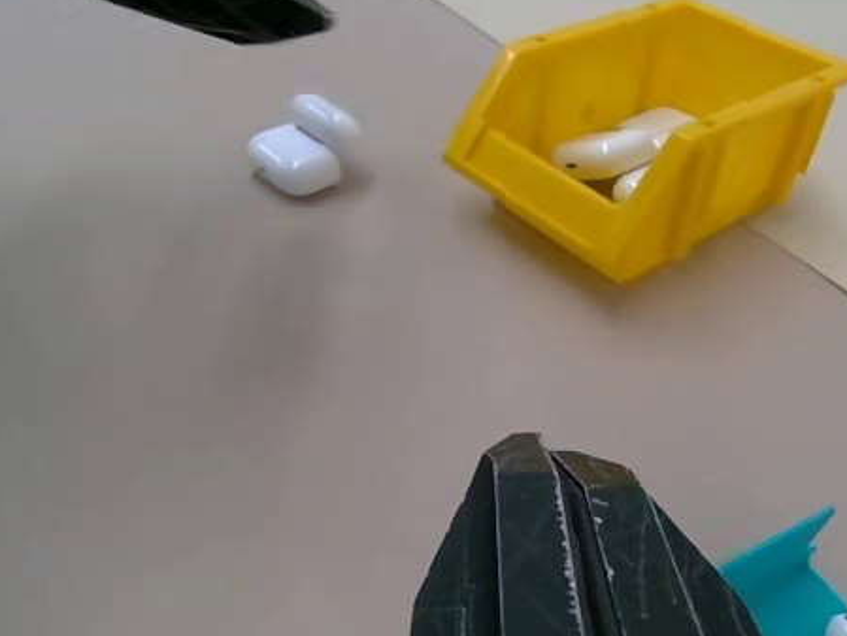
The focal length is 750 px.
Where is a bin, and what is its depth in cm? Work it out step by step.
Position in the image: (751, 172)
Endpoints: (519, 41), (782, 201)
Size in the image = √((782 - 519)² + (201 - 41)²) = 308 px
Physical size ≈ 15.4 cm
Depth = focal length · physical size / size in the image = 750 · 15.4 / 308 = 37.5 cm
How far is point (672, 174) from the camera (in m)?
0.299
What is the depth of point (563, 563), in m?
0.066
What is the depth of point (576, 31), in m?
0.363
